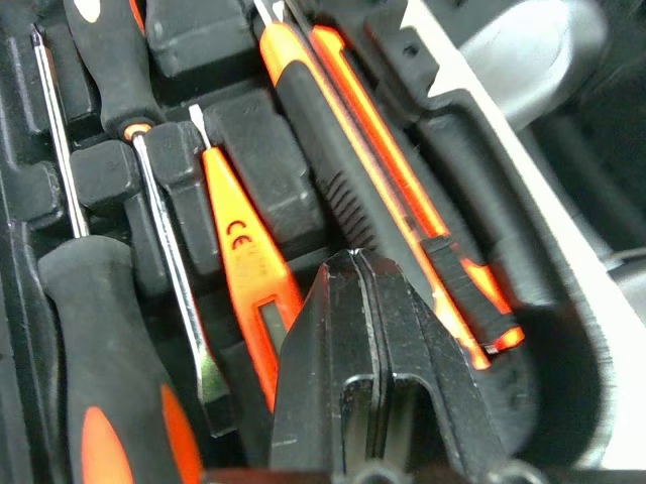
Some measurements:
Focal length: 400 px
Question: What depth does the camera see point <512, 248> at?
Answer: 109 mm.

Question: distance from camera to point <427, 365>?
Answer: 62 mm.

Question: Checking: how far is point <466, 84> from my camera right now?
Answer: 148 mm.

